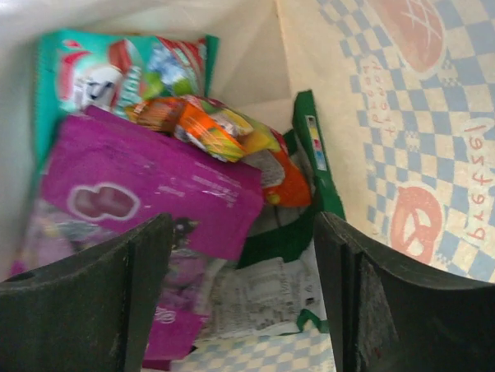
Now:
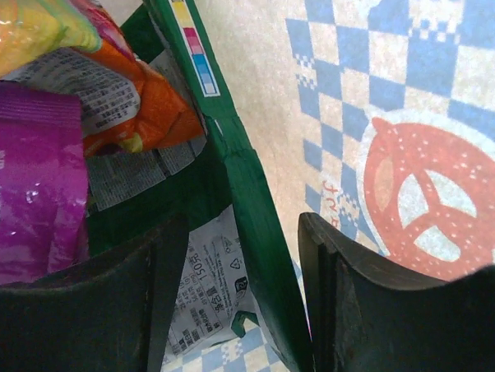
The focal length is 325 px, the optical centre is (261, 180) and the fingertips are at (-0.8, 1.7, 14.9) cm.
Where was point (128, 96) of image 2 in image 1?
[279, 174]
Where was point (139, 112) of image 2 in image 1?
[282, 182]
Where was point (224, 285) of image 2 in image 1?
[299, 299]
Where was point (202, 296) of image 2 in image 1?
[282, 304]
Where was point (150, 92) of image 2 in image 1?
[290, 173]
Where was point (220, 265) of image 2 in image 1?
[299, 287]
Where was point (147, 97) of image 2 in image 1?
[288, 176]
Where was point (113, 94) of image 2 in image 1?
[272, 171]
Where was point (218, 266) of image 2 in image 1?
[297, 288]
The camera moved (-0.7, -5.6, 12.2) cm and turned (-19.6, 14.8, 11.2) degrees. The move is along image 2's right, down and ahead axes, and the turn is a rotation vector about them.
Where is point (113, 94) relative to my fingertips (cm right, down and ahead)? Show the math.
Match in image 1: (272, 171)
Lens distortion: too large to triangulate
Depth ≈ 13.1 cm
Right of the camera = (x - centre x) * depth / focal length = (113 - 261) * 13.1 / 325 = -6.0 cm
Down from the camera = (y - centre y) * depth / focal length = (94 - 180) * 13.1 / 325 = -3.5 cm
From the fingertips = (right, down, depth) - fingertips = (-6.0, -3.5, 13.1) - (-0.8, 1.7, 14.9) = (-5.2, -5.2, -1.8) cm
Between the fingers? no
